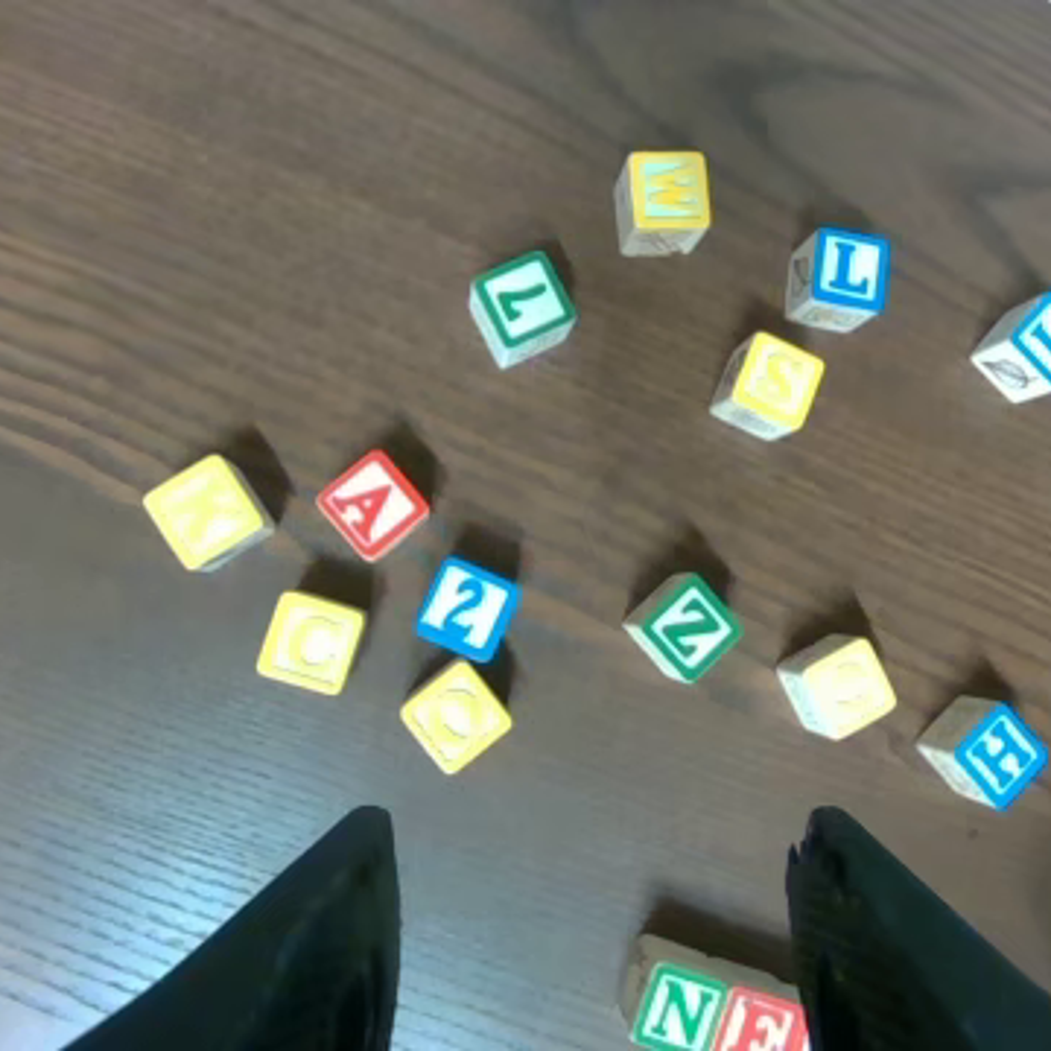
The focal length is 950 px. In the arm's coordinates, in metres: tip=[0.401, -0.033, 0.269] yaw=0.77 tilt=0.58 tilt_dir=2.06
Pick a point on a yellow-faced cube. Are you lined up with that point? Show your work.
Yellow-faced cube: pixel (208, 512)
Spot straight below the gripper: (454, 688)
Offset right in the image ≈ -0.086 m
Offset up in the image ≈ 0.059 m
Image right, in the arm's axes = (cos(yaw), sin(yaw)) = (cos(0.77), sin(0.77)) = (0.718, 0.696)
Image up, in the arm's axes = (-sin(yaw), cos(yaw)) = (-0.696, 0.718)
Move = offset right × image right + offset up × image up = -0.086 × (0.718, 0.696) + 0.059 × (-0.696, 0.718) = (-0.103, -0.017) m
New position = tip + move = (0.401, -0.033) + (-0.103, -0.017) = (0.298, -0.050) m
Length of the move = √((-0.103)² + (-0.017)²) = 0.104 m
Lined up (within 0.02 m)? 0.104 ≥ 0.02, so no
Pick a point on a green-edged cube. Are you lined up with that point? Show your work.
Green-edged cube: pixel (518, 296)
Spot straight below the gripper: (454, 688)
Offset right in the image ≈ 0.019 m
Offset up in the image ≈ 0.143 m
Image right, in the arm's axes = (cos(yaw), sin(yaw)) = (cos(0.77), sin(0.77)) = (0.718, 0.696)
Image up, in the arm's axes = (-sin(yaw), cos(yaw)) = (-0.696, 0.718)
Move = offset right × image right + offset up × image up = 0.019 × (0.718, 0.696) + 0.143 × (-0.696, 0.718) = (-0.086, 0.116) m
New position = tip + move = (0.401, -0.033) + (-0.086, 0.116) = (0.315, 0.083) m
Length of the move = √((-0.086)² + 0.116²) = 0.144 m
Lined up (within 0.02 m)? 0.144 ≥ 0.02, so no
